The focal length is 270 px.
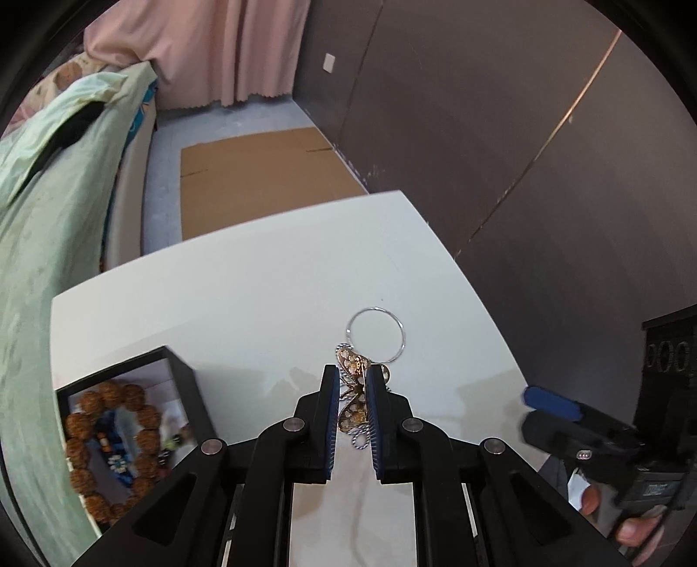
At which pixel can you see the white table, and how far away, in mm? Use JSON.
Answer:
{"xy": [262, 297], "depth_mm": 213}

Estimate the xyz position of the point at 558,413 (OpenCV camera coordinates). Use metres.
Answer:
(0.160, 0.085, 0.147)

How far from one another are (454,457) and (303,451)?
0.044m

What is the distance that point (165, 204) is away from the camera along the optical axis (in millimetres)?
744

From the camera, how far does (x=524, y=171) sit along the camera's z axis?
0.430m

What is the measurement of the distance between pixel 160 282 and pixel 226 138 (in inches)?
45.49

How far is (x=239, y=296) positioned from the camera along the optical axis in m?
0.208

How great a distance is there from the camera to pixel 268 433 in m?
0.074

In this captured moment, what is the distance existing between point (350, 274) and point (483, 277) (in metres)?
0.527

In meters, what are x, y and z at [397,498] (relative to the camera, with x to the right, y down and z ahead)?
(0.035, 0.147, 0.162)

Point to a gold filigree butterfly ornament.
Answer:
(349, 358)

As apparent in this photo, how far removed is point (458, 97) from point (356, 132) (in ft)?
1.664

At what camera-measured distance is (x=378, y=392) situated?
0.096 metres

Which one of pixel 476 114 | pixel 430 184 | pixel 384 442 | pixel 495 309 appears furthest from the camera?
pixel 430 184

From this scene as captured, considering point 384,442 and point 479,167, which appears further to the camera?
point 479,167

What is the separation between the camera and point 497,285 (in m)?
0.603

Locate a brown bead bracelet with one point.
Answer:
(144,419)

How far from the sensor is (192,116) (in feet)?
3.387

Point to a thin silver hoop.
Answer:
(377,334)

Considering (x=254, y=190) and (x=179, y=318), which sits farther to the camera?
(x=254, y=190)

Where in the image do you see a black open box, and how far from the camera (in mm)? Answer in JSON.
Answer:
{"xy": [183, 384], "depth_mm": 133}

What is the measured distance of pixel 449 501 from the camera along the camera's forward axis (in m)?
0.047

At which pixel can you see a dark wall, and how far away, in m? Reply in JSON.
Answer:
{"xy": [523, 153], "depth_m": 0.414}
